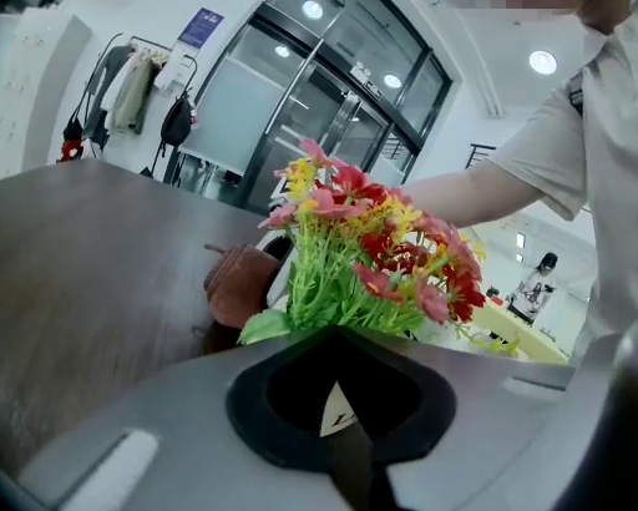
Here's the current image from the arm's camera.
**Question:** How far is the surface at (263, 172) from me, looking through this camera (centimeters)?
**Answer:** Approx. 226 cm

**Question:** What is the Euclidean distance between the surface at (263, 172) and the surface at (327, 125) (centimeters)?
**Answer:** Approx. 110 cm

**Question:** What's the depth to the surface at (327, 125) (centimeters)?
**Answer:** Approx. 223 cm

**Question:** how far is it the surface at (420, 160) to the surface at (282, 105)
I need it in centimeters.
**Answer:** Approx. 264 cm

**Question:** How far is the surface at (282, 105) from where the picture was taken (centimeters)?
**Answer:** Approx. 186 cm

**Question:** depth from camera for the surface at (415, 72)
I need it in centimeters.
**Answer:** Approx. 214 cm

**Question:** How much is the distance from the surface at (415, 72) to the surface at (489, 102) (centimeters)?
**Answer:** Approx. 229 cm

